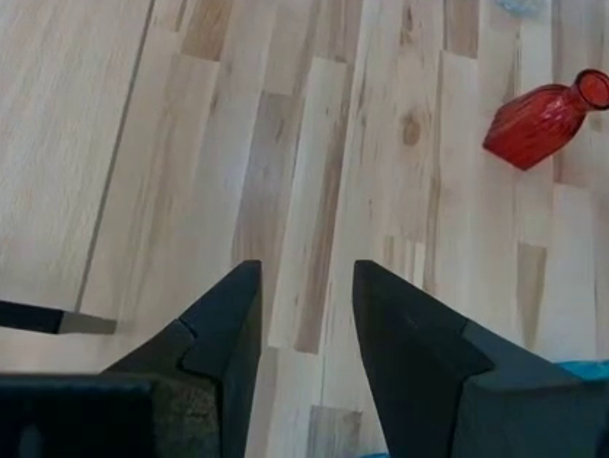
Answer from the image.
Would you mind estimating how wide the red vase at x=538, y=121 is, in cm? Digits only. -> 5.5
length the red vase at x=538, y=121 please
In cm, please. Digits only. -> 11.7
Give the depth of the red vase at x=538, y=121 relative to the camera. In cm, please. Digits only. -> 42.5
